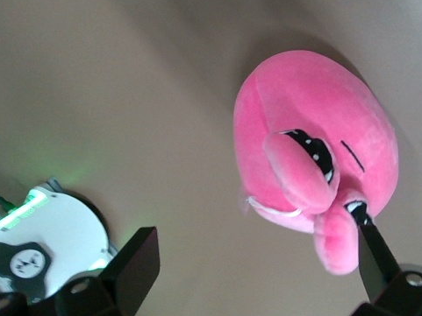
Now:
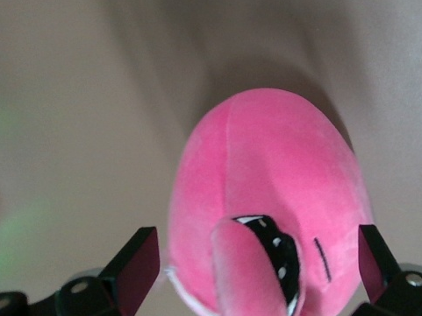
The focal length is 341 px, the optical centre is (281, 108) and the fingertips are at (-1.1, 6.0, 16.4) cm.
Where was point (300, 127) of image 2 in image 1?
[309, 69]
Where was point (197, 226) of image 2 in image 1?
[257, 158]
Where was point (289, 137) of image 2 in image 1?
[302, 78]
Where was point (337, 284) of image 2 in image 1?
[371, 172]
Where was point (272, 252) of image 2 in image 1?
[307, 147]
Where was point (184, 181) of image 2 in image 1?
[240, 134]
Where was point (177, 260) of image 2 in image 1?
[252, 191]
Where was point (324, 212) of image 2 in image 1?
[342, 121]
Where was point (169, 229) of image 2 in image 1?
[240, 173]
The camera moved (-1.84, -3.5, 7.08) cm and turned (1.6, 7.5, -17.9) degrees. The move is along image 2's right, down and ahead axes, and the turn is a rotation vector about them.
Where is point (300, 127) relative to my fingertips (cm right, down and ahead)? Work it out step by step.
In image 1: (309, 69)
Lens distortion: small
Corrected for the turn = (309, 69) rotated by (-1.6, -7.5, 17.9) degrees = (274, 82)
Parallax in y = 82 - 127 = -45 px
Pixels from centre = 82 - 108 = -26 px
Depth = (focal length · move down - pixels from centre · move ahead) / parallax = (341 · (-3.5) - (-26) · 7.08) / (-45) = (-1193.5 - (-184.08)) / (-45) = -1009.42 / (-45) = 22.4 cm
Right of the camera = (x - centre x) · depth / focal length = (300 - 281) · 22.4 / 341 = 1.2 cm
Down from the camera = (y - centre y) · depth / focal length = (127 - 108) · 22.4 / 341 = 1.2 cm
From the fingertips = (right, down, depth) - fingertips = (1.2, 1.2, 22.4) - (-1.1, 6.0, 16.4) = (2.3, -4.8, 6.0) cm
Between the fingers? no
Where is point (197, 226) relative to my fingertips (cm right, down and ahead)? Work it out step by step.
In image 1: (257, 158)
Lens distortion: small
Corrected for the turn = (257, 158) rotated by (-1.6, -7.5, 17.9) degrees = (196, 152)
Parallax in y = 152 - 226 = -74 px
Pixels from centre = 152 - 108 = 44 px
Depth = (focal length · move down - pixels from centre · move ahead) / parallax = (341 · (-3.5) - 44 · 7.08) / (-74) = (-1193.5 - 311.52) / (-74) = -1505.02 / (-74) = 20.3 cm
Right of the camera = (x - centre x) · depth / focal length = (197 - 281) · 20.3 / 341 = -5.0 cm
Down from the camera = (y - centre y) · depth / focal length = (226 - 108) · 20.3 / 341 = 7.0 cm
From the fingertips = (right, down, depth) - fingertips = (-5.0, 7.0, 20.3) - (-1.1, 6.0, 16.4) = (-3.9, 1.0, 3.9) cm
Between the fingers? no
